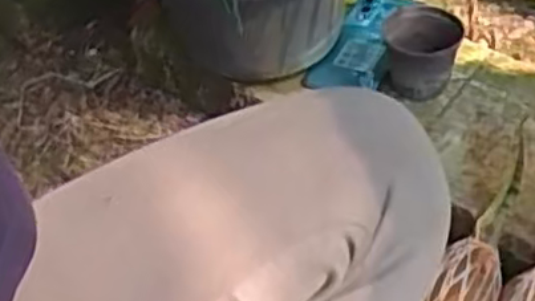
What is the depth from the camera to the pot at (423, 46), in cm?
79.5
